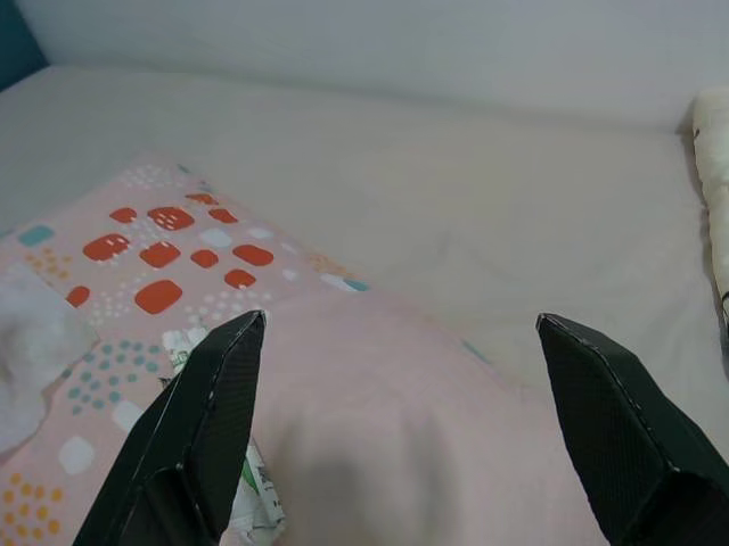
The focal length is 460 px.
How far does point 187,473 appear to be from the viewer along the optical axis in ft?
0.220

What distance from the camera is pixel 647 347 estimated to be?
483 mm

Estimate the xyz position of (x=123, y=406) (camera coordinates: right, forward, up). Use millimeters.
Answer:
(-153, 297, -91)

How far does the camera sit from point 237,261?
1.261 ft

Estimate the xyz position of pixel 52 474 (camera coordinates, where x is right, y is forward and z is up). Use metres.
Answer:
(-0.189, 0.283, -0.128)

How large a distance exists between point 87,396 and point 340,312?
0.180 metres

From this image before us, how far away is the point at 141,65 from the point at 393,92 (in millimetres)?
533

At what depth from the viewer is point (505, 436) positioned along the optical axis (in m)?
0.301

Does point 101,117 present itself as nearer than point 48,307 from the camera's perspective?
No

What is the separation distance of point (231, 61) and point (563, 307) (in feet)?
2.473

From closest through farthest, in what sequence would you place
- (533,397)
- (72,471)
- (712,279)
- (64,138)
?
(72,471)
(533,397)
(712,279)
(64,138)

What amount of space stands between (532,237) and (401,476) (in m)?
0.414

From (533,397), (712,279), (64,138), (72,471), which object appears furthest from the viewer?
(64,138)

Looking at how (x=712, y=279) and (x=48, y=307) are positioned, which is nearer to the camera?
(x=48, y=307)

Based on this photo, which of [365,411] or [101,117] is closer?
[365,411]

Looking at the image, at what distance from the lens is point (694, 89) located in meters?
0.699

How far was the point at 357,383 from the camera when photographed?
312mm

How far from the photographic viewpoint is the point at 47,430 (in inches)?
11.68

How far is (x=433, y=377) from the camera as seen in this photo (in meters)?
0.326

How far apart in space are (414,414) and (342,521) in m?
0.078

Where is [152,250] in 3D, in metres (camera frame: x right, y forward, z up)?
(-0.173, 0.382, 0.013)

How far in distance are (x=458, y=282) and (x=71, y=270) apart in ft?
1.291

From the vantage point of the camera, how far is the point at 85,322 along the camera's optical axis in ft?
1.105
